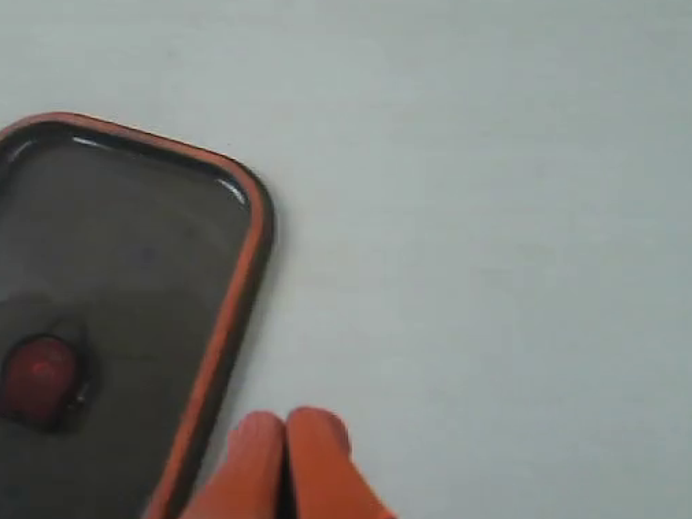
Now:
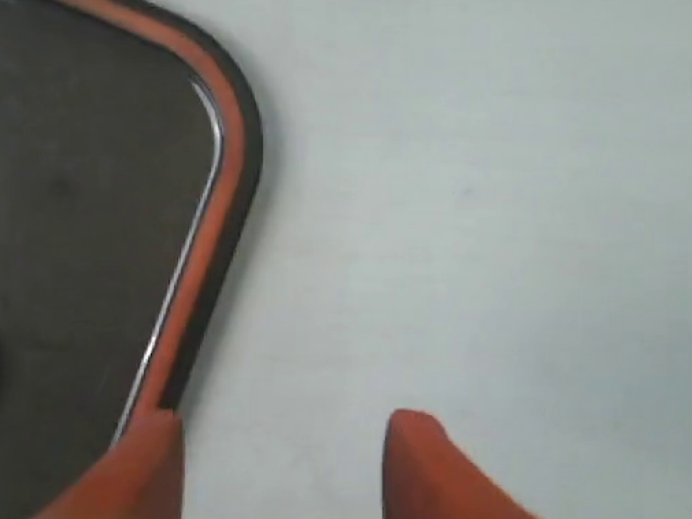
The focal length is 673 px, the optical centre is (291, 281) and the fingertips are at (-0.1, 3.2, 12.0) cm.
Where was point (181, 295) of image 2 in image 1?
[225, 310]
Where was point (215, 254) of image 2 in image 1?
[246, 282]
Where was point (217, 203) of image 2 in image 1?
[247, 247]
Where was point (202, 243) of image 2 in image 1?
[238, 271]
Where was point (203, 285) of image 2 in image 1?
[239, 302]
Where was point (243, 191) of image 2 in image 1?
[263, 240]
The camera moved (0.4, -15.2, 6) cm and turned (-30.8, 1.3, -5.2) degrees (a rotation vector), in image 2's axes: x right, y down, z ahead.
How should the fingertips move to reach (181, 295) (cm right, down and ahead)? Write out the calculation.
Match in image 1: (225, 310)
Lens distortion: small
With the camera's turn undone = (225, 310) rotated by (30.8, -1.3, 5.2) degrees = (215, -90)
Shift in y = -90 - 295 = -385 px
Pixels from centre = -90 - 281 = -371 px
Depth = (focal length * move down - pixels from centre * move ahead) / shift = (673 * (-15.2) - (-371) * 6) / (-385) = (-10229.6 - (-2226)) / (-385) = -8003.6 / (-385) = 20.8 cm
Right of the camera = (x - centre x) * depth / focal length = (181 - 291) * 20.8 / 673 = -3.4 cm
Down from the camera = (y - centre y) * depth / focal length = (295 - 281) * 20.8 / 673 = 0.4 cm
Offset = (right, down, depth) - fingertips = (-3.4, 0.4, 20.8) - (-0.1, 3.2, 12.0) = (-3.3, -2.8, 8.8) cm
If I closed now, would that point be between the fingertips? no
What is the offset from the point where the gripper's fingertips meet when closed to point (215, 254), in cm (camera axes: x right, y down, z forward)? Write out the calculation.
Match in image 1: (246, 282)
Lens distortion: small
With the camera's turn undone = (246, 282) rotated by (30.8, -1.3, 5.2) degrees = (240, -125)
Shift in y = -125 - 254 = -379 px
Pixels from centre = -125 - 281 = -406 px
Depth = (focal length * move down - pixels from centre * move ahead) / shift = (673 * (-15.2) - (-406) * 6) / (-379) = (-10229.6 - (-2436)) / (-379) = -7793.6 / (-379) = 20.6 cm
Right of the camera = (x - centre x) * depth / focal length = (215 - 291) * 20.6 / 673 = -2.3 cm
Down from the camera = (y - centre y) * depth / focal length = (254 - 281) * 20.6 / 673 = -0.8 cm
Offset = (right, down, depth) - fingertips = (-2.3, -0.8, 20.6) - (-0.1, 3.2, 12.0) = (-2.2, -4.0, 8.6) cm
If I closed now, would that point be between the fingertips? no
